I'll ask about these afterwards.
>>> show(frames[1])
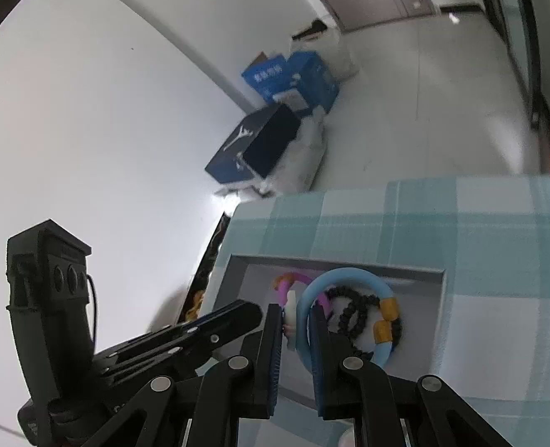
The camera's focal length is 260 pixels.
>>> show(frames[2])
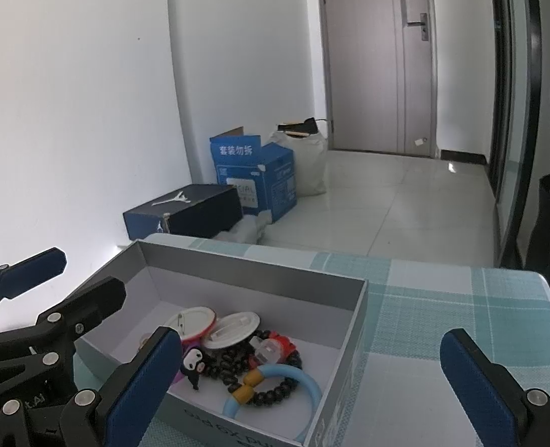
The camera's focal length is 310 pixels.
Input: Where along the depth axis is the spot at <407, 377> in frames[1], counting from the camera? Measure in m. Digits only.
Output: 0.142
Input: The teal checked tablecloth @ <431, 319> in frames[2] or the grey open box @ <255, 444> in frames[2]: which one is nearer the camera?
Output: grey open box
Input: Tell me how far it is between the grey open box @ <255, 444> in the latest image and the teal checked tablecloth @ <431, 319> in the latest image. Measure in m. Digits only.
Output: 0.157
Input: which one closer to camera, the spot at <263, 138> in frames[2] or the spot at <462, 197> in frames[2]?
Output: spot at <462, 197> in frames[2]
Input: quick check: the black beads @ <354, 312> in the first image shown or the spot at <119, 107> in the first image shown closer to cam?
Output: black beads @ <354, 312> in the first image shown
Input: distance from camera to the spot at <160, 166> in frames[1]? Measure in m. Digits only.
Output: 0.899
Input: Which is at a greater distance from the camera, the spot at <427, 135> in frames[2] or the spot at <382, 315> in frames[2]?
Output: spot at <427, 135> in frames[2]
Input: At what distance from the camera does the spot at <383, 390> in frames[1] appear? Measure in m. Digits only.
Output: 0.055
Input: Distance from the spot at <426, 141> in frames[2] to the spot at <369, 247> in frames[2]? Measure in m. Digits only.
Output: 1.359
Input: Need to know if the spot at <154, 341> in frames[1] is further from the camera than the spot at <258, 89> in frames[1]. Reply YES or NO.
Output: NO.
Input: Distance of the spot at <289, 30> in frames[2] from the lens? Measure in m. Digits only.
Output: 1.781
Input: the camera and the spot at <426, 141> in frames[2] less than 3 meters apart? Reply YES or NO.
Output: YES.
